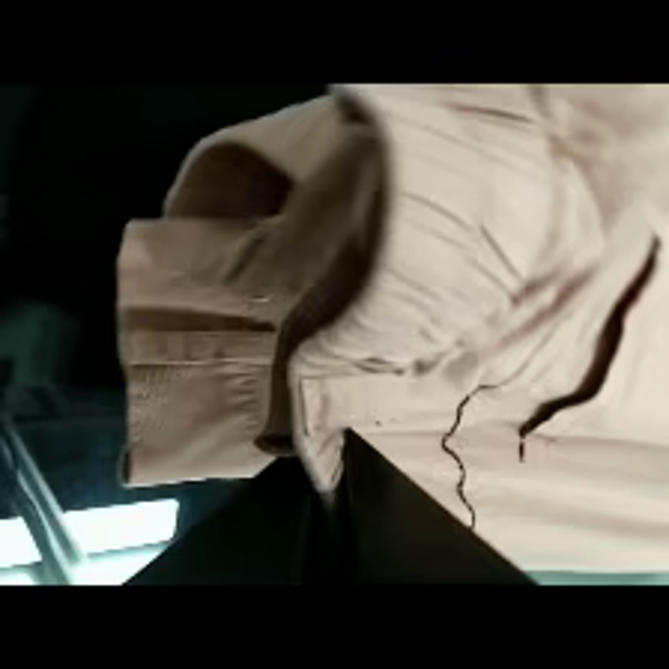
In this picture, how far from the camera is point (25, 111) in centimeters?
~16.9 cm
